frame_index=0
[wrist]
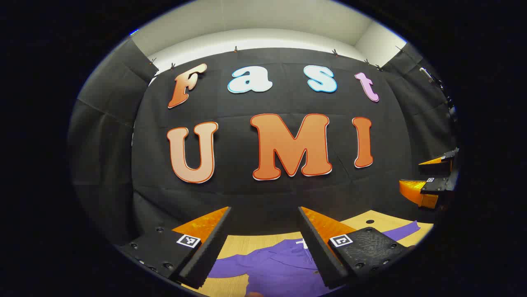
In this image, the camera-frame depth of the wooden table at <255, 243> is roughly 576 mm.
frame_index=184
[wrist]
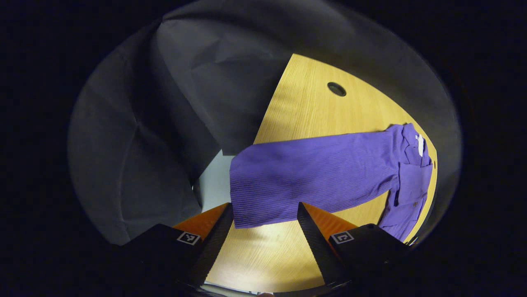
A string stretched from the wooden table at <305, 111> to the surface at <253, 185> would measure 172 mm.
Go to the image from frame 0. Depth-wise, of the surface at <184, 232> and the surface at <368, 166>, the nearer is the surface at <184, 232>.
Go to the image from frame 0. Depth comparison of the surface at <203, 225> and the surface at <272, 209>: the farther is the surface at <272, 209>.
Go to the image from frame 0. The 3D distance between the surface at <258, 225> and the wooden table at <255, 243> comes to 136 mm.
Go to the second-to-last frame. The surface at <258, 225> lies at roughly 620 mm from the camera.
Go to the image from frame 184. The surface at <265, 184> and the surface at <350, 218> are 172 mm apart.
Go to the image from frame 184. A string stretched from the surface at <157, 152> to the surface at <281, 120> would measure 401 mm.
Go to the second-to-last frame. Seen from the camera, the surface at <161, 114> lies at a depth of 630 mm.
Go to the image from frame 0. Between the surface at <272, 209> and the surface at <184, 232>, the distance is 601 mm.
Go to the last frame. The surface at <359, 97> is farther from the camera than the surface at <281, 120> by 47 mm.
